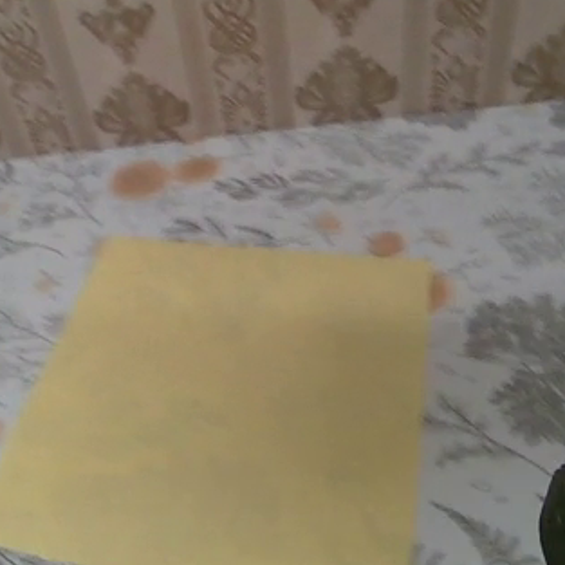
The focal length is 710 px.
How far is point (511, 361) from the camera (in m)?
0.339
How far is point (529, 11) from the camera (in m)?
0.431
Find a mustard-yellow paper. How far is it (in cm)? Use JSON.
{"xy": [215, 441], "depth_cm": 33.4}
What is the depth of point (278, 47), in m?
0.456
